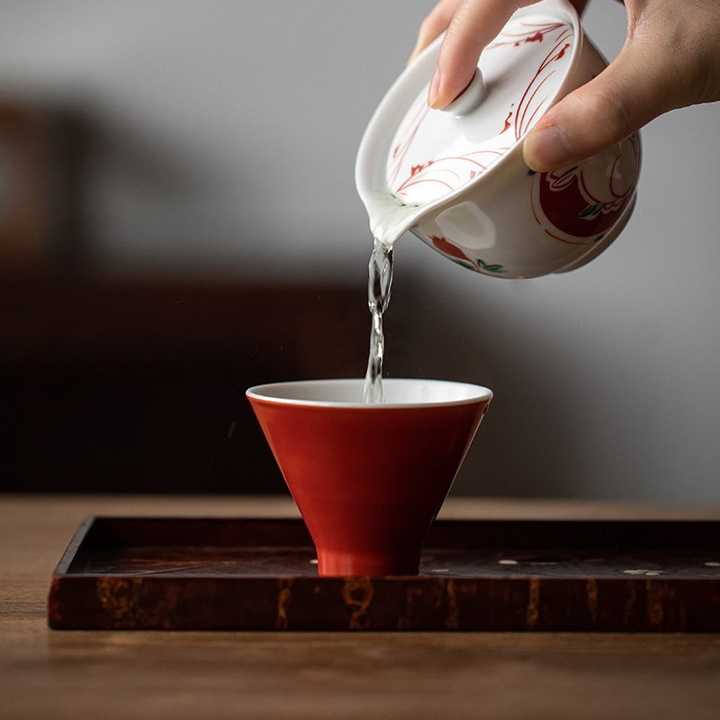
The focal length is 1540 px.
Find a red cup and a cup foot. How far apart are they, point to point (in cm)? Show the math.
Red cup: at (369, 463), depth ≈ 42.3 cm
Cup foot: at (365, 564), depth ≈ 43.5 cm
Difference in the image plane ≈ 2.9 cm
Depth difference = 43.5 - 42.3 = 1.2 cm
Straight-line distance = sqrt(difference in the image plane^2 + depth difference^2) = sqrt(2.9^2 + 1.2^2) = 3.1 cm
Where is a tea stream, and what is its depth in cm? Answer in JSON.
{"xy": [376, 310], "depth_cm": 50.3}
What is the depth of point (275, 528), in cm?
48.9
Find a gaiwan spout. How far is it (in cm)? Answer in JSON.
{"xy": [391, 218], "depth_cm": 47.3}
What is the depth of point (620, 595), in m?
0.395
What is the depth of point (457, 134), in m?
0.475
